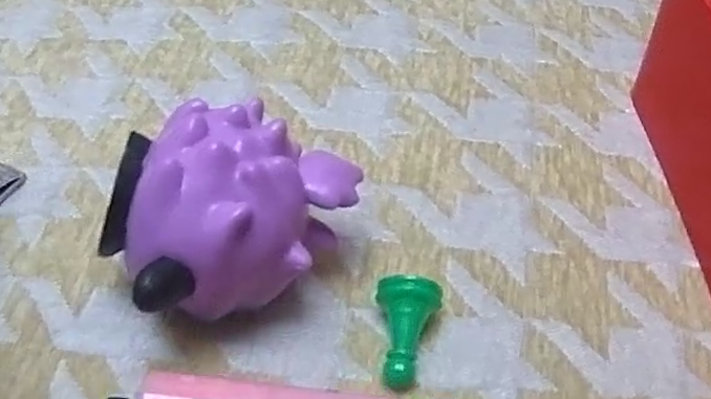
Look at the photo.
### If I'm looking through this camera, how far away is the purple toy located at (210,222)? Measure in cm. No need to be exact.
17 cm

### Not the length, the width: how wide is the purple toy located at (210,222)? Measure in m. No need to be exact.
0.05 m

